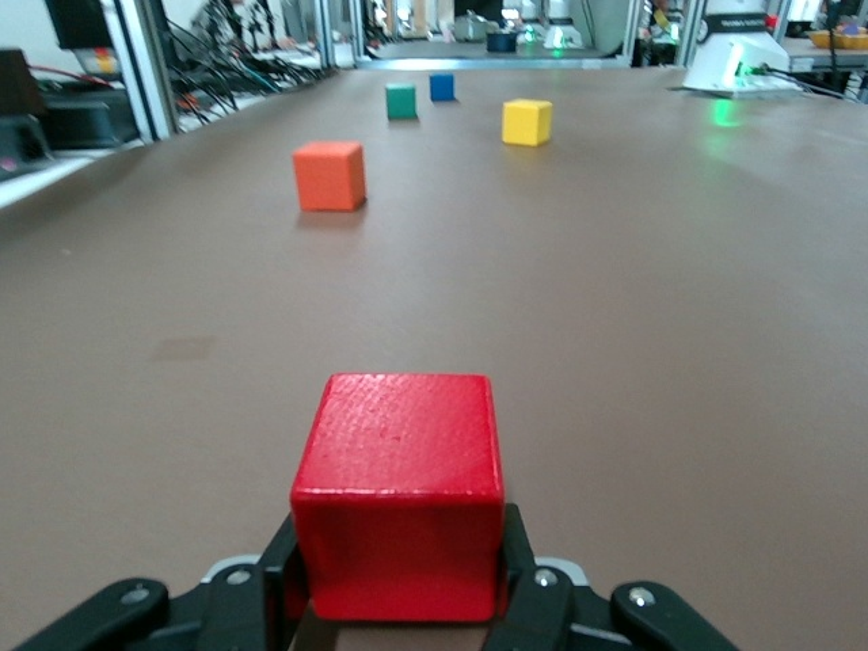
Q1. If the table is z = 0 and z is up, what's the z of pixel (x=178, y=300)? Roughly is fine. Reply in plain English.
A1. Relative to the table, the height of pixel (x=178, y=300) is 0in.

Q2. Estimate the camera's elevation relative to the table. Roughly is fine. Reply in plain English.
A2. The camera is 6in above the table.

